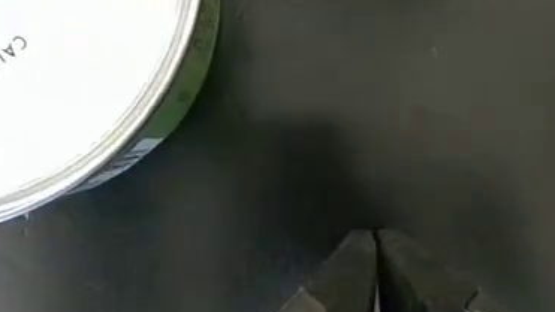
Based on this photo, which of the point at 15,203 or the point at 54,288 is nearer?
the point at 15,203

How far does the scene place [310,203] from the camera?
11.2 centimetres

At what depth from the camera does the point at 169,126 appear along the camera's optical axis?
105 millimetres

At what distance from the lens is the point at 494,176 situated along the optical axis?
0.11 meters

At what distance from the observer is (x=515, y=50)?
11.2 centimetres

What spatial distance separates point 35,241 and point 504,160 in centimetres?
10.9

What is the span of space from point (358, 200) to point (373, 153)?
0.01 metres

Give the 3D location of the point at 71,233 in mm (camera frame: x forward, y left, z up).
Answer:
(111, 45, -17)

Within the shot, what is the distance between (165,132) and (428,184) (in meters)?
0.06

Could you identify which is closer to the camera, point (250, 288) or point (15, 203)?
point (15, 203)

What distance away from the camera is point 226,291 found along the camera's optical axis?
0.11 metres

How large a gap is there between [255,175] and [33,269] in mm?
52

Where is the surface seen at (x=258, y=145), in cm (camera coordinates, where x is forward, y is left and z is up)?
(11.1, 0.4, 0.2)

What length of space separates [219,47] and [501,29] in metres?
0.07

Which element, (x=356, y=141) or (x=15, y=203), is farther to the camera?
(x=356, y=141)

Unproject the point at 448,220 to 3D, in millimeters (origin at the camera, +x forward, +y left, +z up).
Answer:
(113, -41, -16)

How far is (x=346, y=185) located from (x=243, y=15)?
45 mm

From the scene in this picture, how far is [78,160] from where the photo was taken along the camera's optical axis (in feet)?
0.27

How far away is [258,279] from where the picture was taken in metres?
0.11

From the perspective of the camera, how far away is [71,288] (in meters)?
0.11

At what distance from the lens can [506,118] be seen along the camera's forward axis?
4.42 inches
